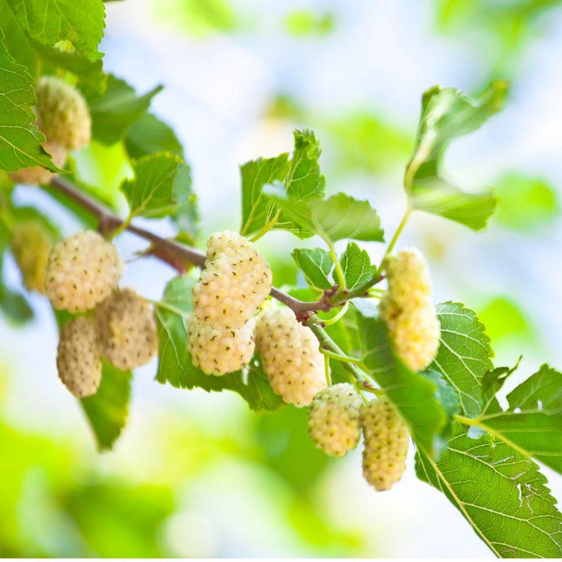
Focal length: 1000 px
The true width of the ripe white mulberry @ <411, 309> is 0.011 meters.
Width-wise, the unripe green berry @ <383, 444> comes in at 0.009 meters.
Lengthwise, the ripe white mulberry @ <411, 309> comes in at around 0.023 meters.
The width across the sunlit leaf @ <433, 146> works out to 0.025 meters.
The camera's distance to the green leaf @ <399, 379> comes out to 0.196 meters.
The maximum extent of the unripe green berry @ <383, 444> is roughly 0.019 meters.
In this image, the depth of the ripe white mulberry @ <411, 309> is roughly 0.191 meters.
